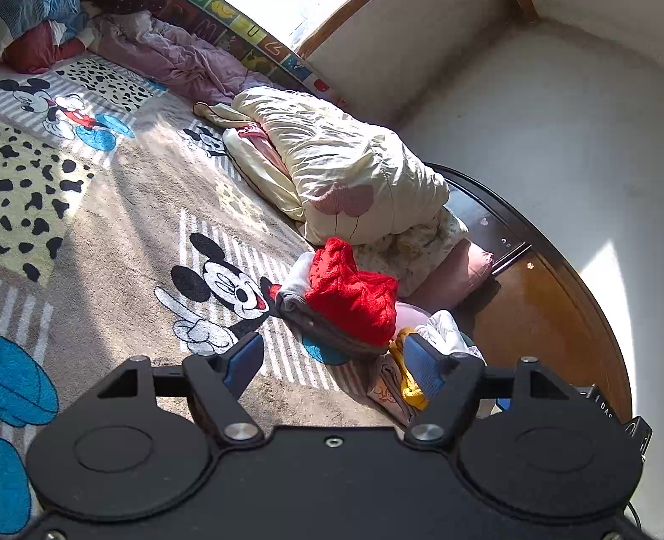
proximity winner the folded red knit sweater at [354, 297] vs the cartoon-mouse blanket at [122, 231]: cartoon-mouse blanket
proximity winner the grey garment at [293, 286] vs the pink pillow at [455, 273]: grey garment
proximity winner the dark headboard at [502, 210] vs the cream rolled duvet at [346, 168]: cream rolled duvet
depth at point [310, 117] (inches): 37
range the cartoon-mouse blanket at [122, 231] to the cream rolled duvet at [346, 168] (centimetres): 61
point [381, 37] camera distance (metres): 1.37
